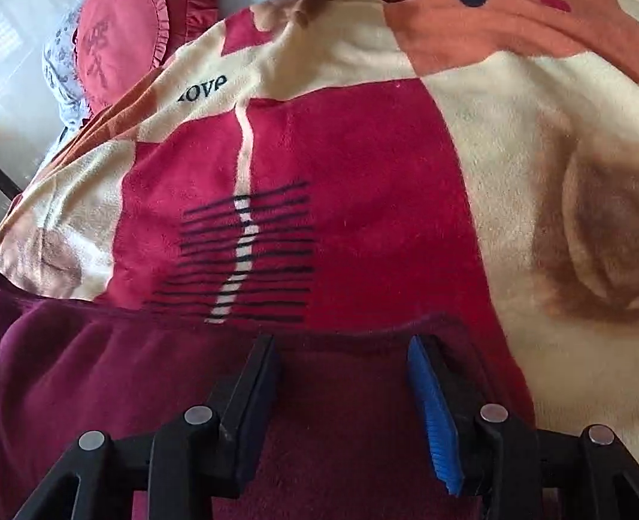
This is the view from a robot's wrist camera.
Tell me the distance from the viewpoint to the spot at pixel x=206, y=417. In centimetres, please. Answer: 7.8
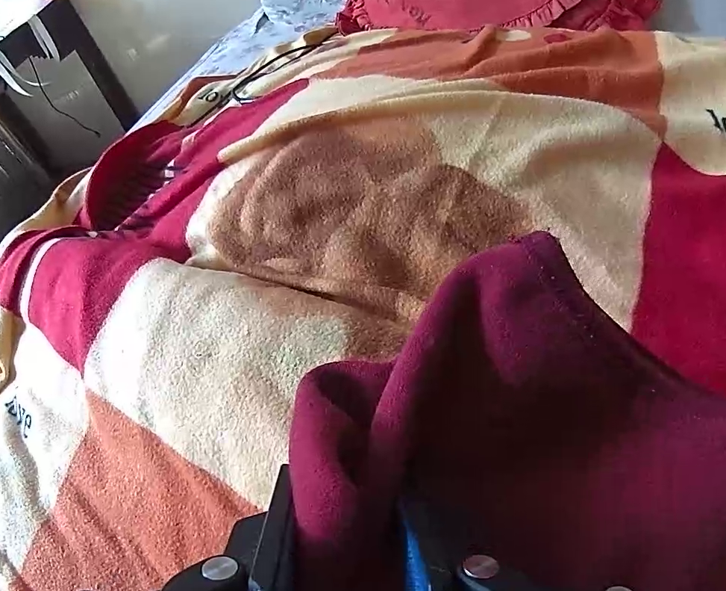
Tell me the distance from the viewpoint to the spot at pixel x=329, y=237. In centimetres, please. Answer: 23.5
